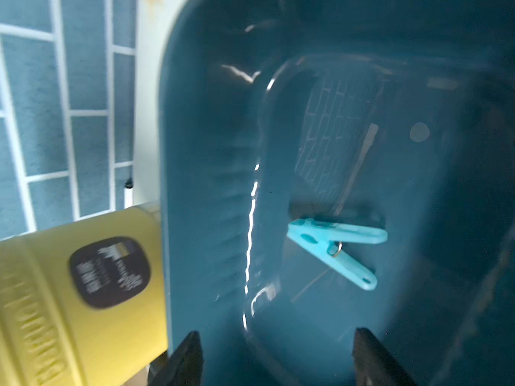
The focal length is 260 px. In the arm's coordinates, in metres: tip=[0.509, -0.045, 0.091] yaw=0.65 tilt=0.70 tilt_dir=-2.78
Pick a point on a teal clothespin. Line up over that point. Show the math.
Teal clothespin: at (336, 248)
Where the gripper would land: (347, 265)
Offset right in the image ≈ -0.009 m
Offset up in the image ≈ 0.007 m
Image right, in the arm's axes = (cos(yaw), sin(yaw)) = (cos(0.65), sin(0.65)) = (0.796, 0.605)
Image up, in the arm's axes = (-sin(yaw), cos(yaw)) = (-0.605, 0.796)
Move = offset right · image right + offset up · image up = -0.009 · (0.796, 0.605) + 0.007 · (-0.605, 0.796) = (-0.011, 0.000) m
New position = tip + move = (0.509, -0.045) + (-0.011, 0.000) = (0.498, -0.045) m
Distance to move = √((-0.011)² + 0.000²) = 0.011 m
Lined up before the move (within 0.02 m)? 0.011 < 0.02, so yes
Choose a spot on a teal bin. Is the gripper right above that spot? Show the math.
Teal bin: at (204, 155)
Where the gripper would land: (347, 265)
Offset right in the image ≈ -0.072 m
Offset up in the image ≈ 0.055 m
Image right, in the arm's axes = (cos(yaw), sin(yaw)) = (cos(0.65), sin(0.65)) = (0.796, 0.605)
Image up, in the arm's axes = (-sin(yaw), cos(yaw)) = (-0.605, 0.796)
Move = offset right · image right + offset up · image up = -0.072 · (0.796, 0.605) + 0.055 · (-0.605, 0.796) = (-0.091, 0.000) m
New position = tip + move = (0.509, -0.045) + (-0.091, 0.000) = (0.418, -0.045) m
Distance to move = √((-0.091)² + 0.000²) = 0.091 m
Lined up (within 0.02 m)? 0.091 ≥ 0.02, so no
